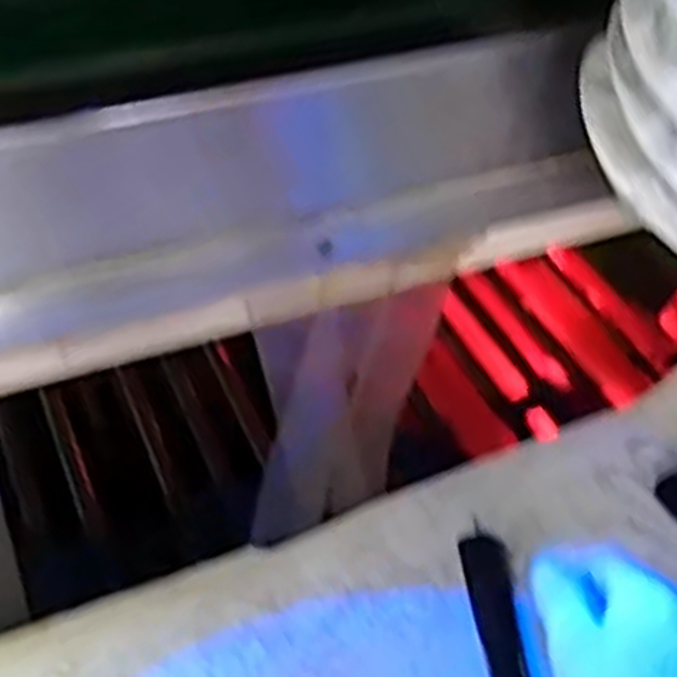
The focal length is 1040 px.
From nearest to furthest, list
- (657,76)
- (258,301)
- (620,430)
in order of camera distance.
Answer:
1. (657,76)
2. (258,301)
3. (620,430)

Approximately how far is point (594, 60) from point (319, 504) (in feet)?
1.139

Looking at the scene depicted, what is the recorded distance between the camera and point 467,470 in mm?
762

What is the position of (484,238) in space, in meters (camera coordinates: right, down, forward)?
(0.088, -0.060, 0.623)

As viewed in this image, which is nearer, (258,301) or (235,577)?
(258,301)

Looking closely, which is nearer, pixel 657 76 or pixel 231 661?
pixel 657 76

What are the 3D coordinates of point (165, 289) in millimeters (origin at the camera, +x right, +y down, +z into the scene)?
(-92, -25, 571)

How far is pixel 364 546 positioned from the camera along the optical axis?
0.708 metres

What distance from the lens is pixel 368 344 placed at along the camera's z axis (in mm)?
648

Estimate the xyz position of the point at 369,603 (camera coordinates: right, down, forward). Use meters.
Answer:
(0.021, 0.175, 0.673)

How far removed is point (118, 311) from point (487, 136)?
22.4cm

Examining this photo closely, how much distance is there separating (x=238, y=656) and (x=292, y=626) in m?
0.040

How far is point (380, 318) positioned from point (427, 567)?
0.577ft

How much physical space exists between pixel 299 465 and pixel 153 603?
13.0 centimetres

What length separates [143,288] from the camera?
566 millimetres

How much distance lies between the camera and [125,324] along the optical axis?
0.572m

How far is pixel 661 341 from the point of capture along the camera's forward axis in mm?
938

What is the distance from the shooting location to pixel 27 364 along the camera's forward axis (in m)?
0.558

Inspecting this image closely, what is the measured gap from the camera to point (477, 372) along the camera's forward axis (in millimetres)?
919

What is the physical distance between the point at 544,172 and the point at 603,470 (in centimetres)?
24.9

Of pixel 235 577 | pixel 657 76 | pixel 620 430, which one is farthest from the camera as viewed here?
pixel 620 430

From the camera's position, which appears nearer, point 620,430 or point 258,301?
point 258,301

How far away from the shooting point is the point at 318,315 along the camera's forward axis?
0.614 metres
